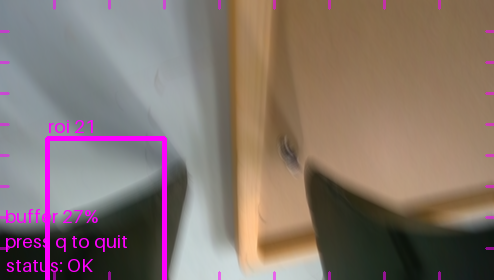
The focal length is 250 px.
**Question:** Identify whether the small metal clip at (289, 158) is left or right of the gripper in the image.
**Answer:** right

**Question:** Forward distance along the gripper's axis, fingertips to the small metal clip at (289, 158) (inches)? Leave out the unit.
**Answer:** 0.4

